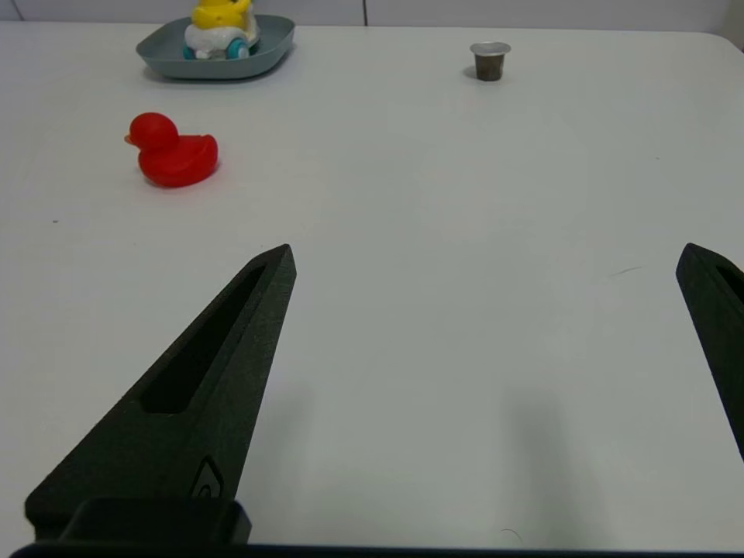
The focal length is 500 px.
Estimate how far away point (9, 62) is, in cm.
49.5
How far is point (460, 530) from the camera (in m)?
0.17
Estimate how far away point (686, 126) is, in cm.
39.5
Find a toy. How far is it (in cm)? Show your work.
Location: (177, 160)
Opposite edges: (156, 184), (178, 134)
Size in the image = sqrt((178 - 156)**2 + (184 - 134)**2) = 55 px
Real size ~ 3.5 cm
Depth = focal length * real size / size in the image = 500 * 3.5 / 55 = 31.8 cm
